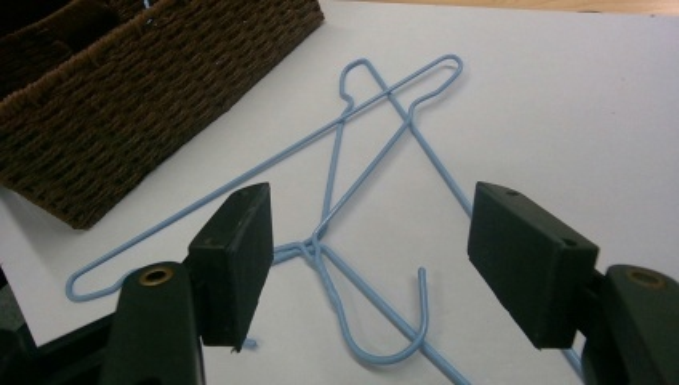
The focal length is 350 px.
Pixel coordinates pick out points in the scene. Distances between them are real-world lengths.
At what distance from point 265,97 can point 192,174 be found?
4.59 inches

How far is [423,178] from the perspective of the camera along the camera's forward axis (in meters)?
0.258

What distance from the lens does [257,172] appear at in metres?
0.316

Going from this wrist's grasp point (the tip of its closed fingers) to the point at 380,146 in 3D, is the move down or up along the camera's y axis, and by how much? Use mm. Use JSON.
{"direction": "up", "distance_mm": 44}

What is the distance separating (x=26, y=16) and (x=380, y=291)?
0.574 metres

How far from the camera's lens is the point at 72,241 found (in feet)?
1.080

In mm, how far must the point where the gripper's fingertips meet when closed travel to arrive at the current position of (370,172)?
167

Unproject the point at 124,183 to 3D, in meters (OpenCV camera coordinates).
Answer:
(-0.211, -0.008, 0.341)

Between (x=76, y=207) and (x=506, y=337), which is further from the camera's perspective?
(x=76, y=207)

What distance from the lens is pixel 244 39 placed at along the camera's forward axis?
37.9cm

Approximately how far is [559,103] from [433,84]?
0.341 feet

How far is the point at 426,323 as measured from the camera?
0.195 m

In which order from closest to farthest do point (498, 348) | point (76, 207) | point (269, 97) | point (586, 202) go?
point (498, 348), point (586, 202), point (76, 207), point (269, 97)

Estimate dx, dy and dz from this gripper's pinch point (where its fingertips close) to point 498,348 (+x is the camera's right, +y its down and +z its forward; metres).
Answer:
(0.074, 0.075, 0.067)

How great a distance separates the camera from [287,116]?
35.4 cm

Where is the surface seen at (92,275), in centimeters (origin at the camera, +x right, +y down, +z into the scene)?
(-21.1, 7.1, 29.5)

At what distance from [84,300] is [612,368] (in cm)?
34.0

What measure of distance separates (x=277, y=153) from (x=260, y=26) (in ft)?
0.543

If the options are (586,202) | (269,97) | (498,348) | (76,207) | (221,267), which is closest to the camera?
(221,267)

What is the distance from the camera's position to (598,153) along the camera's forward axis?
0.231 m

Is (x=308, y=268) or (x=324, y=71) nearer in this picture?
(x=308, y=268)

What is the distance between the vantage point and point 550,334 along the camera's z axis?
73 mm

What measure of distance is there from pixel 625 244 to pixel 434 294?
0.356ft

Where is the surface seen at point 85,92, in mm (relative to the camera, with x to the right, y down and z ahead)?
(-214, -84, 293)

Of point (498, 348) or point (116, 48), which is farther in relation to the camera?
point (116, 48)

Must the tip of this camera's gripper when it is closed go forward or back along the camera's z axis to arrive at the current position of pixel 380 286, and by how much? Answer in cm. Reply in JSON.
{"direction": "forward", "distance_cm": 10.6}

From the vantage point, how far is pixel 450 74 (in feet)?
1.056
